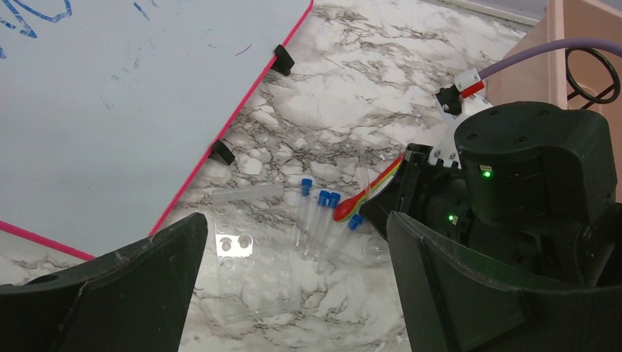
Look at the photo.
From the camera's viewpoint, the farther of the spot at (410,274) and the spot at (284,86) is the spot at (284,86).
As far as I can tell, the spot at (513,164) is 16.7 cm from the camera.
The estimated depth of the spot at (558,248) from the camera is 17.6 cm.
Seen from the camera, the spot at (543,105) lies at a depth of 18.2 cm.
The spot at (423,276) sits 10.5 cm from the camera.
Along the camera's viewing axis, the spot at (333,140) is 41.8 cm out.
